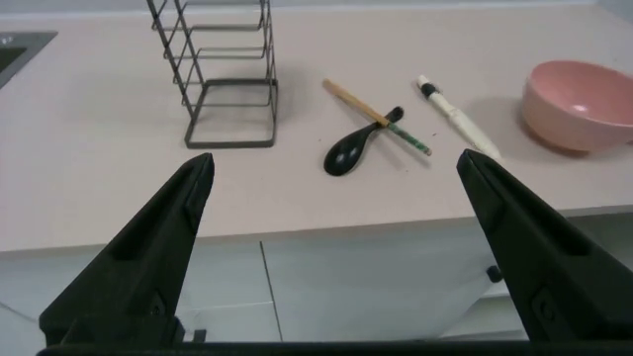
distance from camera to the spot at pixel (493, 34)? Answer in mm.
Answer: 680 mm
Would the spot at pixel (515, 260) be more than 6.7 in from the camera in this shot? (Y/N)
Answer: N
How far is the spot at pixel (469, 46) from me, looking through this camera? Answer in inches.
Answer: 25.1 in
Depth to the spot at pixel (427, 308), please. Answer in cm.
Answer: 59.7 cm
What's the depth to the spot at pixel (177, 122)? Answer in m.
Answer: 0.458 m
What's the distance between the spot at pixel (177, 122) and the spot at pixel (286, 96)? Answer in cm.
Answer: 16.5 cm
